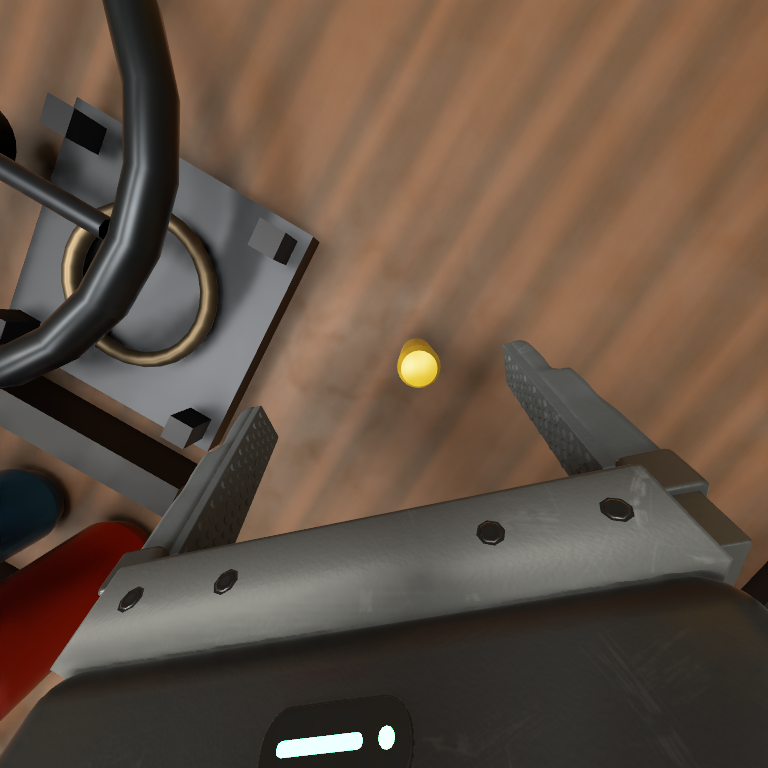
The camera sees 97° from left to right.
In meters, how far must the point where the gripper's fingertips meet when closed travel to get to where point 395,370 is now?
0.075

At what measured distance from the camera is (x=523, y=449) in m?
0.230

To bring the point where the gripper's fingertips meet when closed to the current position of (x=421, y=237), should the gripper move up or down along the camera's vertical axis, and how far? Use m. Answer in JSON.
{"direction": "up", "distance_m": 0.096}

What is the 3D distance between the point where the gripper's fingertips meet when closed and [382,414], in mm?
81

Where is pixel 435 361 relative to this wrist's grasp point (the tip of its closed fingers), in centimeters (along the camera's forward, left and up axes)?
(-0.7, -2.3, 1.4)

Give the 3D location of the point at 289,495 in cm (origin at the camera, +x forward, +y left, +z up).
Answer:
(25.0, 7.0, -8.3)

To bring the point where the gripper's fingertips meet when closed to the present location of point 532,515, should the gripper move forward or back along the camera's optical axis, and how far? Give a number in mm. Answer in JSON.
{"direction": "back", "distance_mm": 96}

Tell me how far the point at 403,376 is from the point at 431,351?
17mm

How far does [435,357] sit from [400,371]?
0.017 m

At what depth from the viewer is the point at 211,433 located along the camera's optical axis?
23.0cm

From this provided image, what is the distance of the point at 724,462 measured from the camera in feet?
0.726

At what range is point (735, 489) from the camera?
0.224m

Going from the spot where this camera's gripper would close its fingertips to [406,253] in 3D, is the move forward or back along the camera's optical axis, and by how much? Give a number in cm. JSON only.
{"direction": "forward", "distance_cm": 5.9}

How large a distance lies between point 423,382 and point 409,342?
50 mm

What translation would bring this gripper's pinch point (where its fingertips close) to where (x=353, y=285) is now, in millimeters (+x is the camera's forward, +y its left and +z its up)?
(65, 19, 69)

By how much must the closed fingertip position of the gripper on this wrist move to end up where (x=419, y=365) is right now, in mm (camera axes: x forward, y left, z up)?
(-7, -16, 13)

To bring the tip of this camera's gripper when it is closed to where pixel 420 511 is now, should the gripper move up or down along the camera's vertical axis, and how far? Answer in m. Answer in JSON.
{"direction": "down", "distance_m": 0.020}

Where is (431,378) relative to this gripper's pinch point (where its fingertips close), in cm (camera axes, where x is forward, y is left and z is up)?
(-0.6, -2.2, 0.7)

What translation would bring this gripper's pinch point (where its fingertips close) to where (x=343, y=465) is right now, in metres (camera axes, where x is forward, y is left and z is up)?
(0.088, 0.028, -0.054)

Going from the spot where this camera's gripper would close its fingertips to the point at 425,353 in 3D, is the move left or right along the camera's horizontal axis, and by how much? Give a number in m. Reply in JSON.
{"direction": "right", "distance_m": 0.019}
